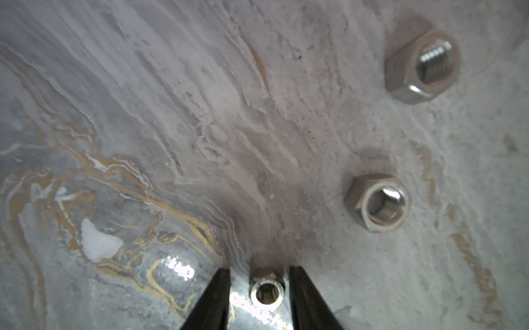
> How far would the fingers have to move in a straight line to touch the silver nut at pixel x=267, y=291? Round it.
Approx. 1 centimetre
